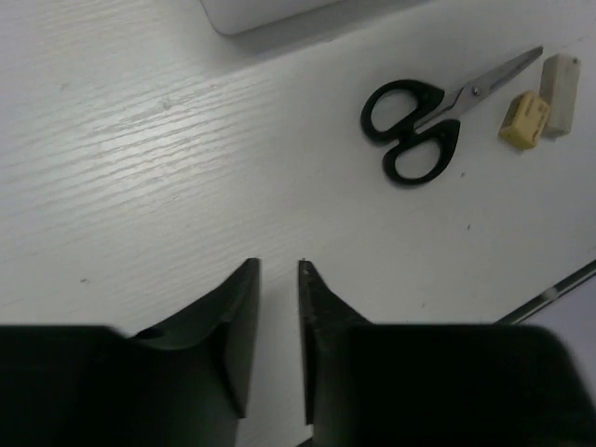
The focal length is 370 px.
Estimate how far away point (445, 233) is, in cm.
23.5
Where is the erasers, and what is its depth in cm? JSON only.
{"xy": [524, 120], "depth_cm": 23.8}
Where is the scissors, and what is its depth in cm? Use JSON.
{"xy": [413, 120], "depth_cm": 22.3}
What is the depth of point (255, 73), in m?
0.20
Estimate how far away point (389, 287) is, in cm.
22.4
